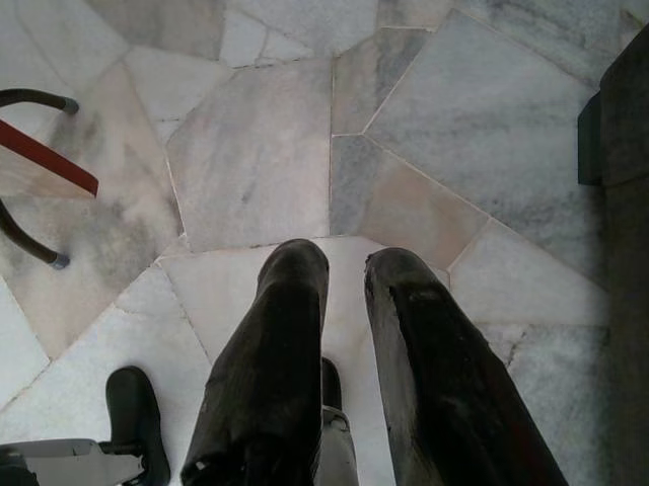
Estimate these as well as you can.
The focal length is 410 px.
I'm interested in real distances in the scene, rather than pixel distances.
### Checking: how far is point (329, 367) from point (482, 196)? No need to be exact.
I'd say 37 cm.

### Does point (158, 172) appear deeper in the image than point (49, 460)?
yes

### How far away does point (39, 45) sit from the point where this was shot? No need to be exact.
About 73 cm.

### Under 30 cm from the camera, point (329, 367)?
no

